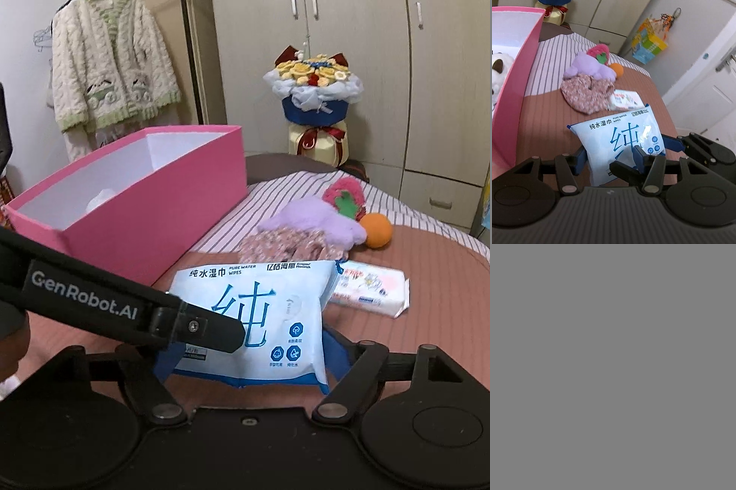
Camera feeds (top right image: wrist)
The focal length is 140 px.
### What's the depth to the white wipes pack located at (625,97)?
The white wipes pack located at (625,97) sits 0.292 m from the camera.

### Please report the distance between the lens and the floral cloth located at (587,93).
Relative to the camera, the floral cloth located at (587,93) sits at a depth of 0.241 m.

### How far is it from the purple plush located at (589,67) over to the white wipes pack located at (625,97)?
The distance separating the purple plush located at (589,67) and the white wipes pack located at (625,97) is roughly 0.097 m.

### What's the depth to the pink box located at (514,90)?
Seen from the camera, the pink box located at (514,90) lies at a depth of 0.122 m.

